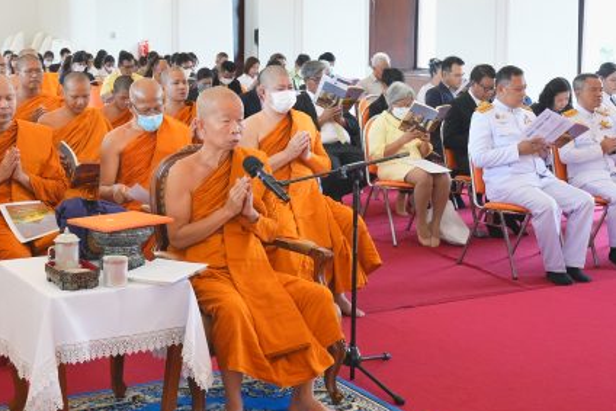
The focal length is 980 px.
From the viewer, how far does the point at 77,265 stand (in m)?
3.81

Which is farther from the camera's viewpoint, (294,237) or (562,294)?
(562,294)

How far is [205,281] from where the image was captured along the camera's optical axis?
4241 millimetres

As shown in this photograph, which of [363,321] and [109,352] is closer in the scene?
[109,352]

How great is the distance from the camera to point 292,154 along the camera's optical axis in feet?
18.5

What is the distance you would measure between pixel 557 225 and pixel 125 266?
4.00 m

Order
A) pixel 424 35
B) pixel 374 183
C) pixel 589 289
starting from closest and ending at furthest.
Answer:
pixel 589 289, pixel 374 183, pixel 424 35

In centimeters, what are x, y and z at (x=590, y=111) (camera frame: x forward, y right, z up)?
(784, 224, 75)

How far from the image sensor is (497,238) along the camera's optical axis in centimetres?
855

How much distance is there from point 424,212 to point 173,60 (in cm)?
556

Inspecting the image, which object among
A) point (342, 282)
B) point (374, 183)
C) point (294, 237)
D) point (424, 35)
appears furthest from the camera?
point (424, 35)

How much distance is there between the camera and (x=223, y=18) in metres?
15.6

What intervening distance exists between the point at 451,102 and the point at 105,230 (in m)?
6.16

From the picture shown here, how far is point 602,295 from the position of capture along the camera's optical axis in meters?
6.67

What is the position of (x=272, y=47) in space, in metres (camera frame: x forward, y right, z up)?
(14.90, -0.54, 2.42)

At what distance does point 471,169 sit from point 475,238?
1191 millimetres

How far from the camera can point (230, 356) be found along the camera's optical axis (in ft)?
13.2

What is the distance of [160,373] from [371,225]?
171 inches

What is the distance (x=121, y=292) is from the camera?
3.79 m

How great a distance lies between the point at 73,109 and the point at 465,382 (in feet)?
10.9

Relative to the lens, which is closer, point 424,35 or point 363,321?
point 363,321

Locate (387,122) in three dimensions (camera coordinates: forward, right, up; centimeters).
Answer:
(828, 67, 70)

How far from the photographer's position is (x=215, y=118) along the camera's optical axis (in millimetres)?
4323
